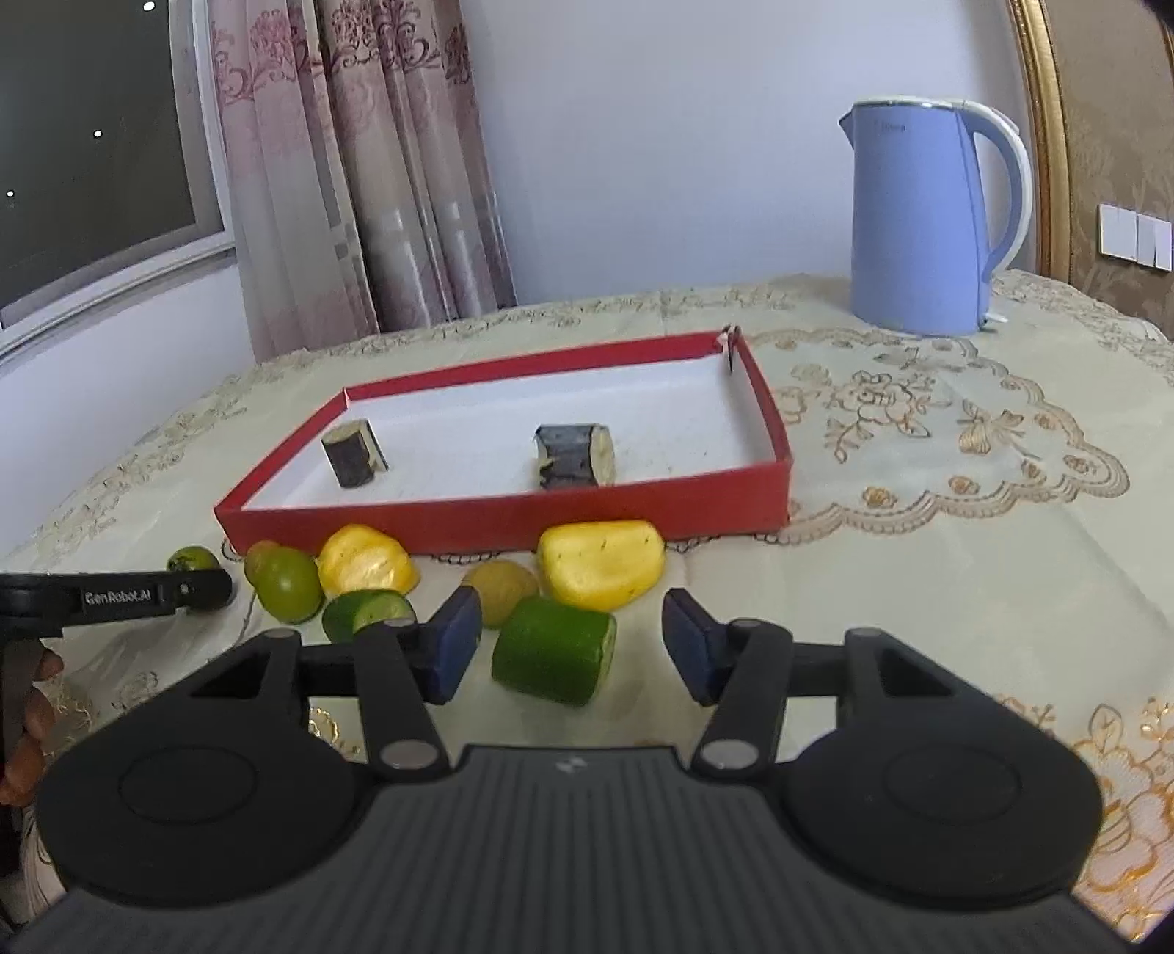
If the robot grabbed the blue kettle when it meant to grab the yellow fruit at <360, 558>, did it err to the left or right?
Answer: right
A shout from the camera bounces off each object. Which of the yellow fruit at <360, 558> or the blue kettle sends its echo back slower?
Answer: the blue kettle
If a finger tracing straight across the picture must touch the yellow fruit at <360, 558> before the blue kettle, does it start from the left or right?
Answer: left
Suppose a person claims the yellow fruit at <360, 558> is closer to the lens than the blue kettle. Is that person wrong or right?
Answer: right
